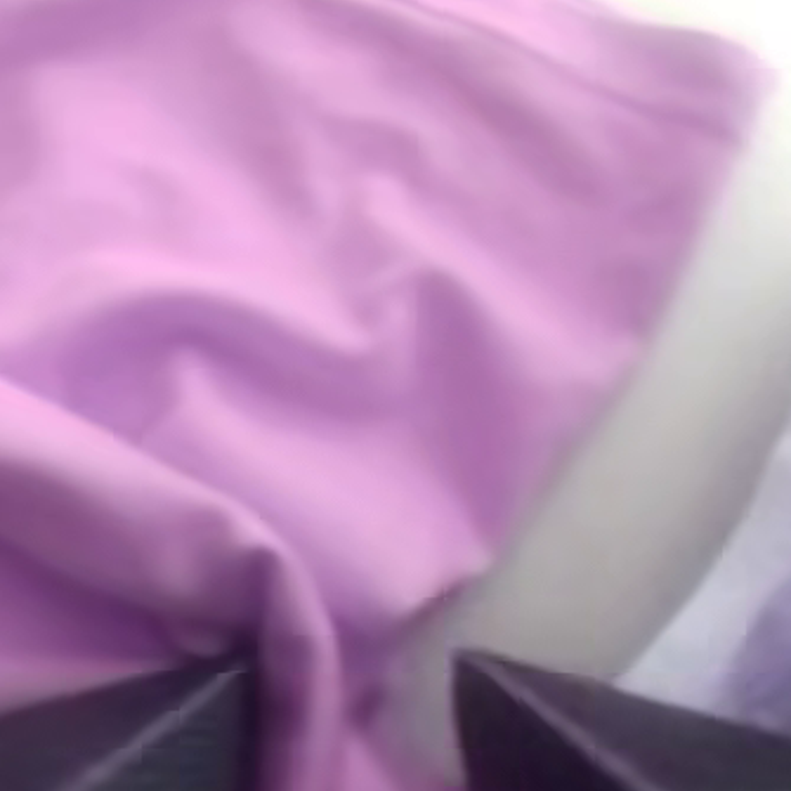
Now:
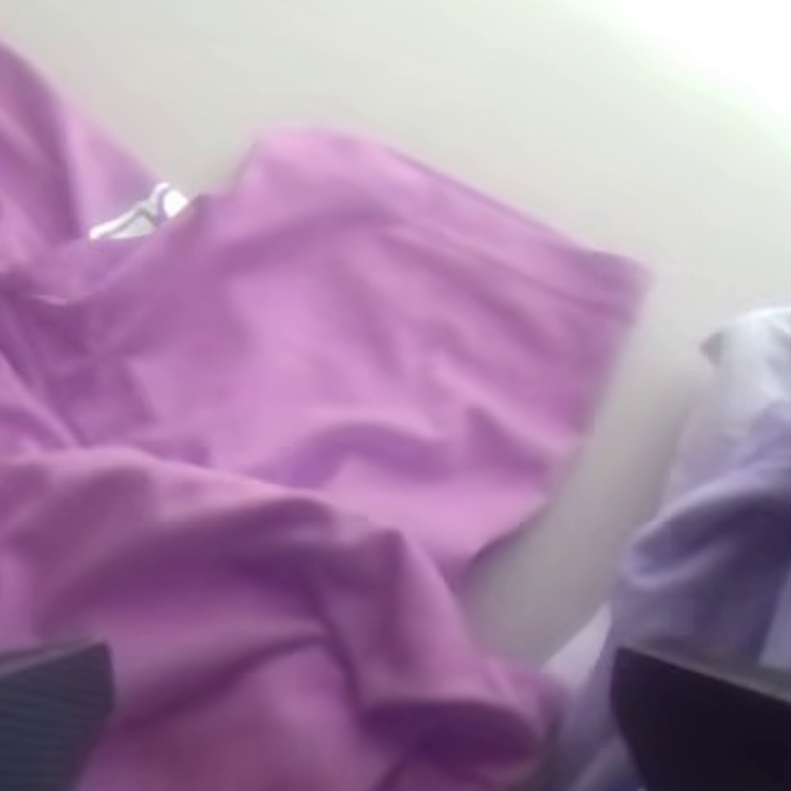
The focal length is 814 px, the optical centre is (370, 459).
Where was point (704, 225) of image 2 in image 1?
out of view
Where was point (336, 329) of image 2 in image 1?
[201, 134]
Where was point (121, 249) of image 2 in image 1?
out of view
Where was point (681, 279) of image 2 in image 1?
out of view
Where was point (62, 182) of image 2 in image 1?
out of view
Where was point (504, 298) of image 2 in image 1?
[507, 92]
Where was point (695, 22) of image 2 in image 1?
out of view
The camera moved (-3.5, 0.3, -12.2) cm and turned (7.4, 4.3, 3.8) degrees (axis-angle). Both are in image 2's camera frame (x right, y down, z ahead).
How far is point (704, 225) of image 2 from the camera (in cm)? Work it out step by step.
Same point in image 1: out of view, so can't triangulate
Depth by eye ~ 28.8 cm
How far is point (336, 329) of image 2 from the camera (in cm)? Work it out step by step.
Same point in image 1: (201, 134)
Lens distortion: too large to triangulate
Depth by eye ~ 26.9 cm
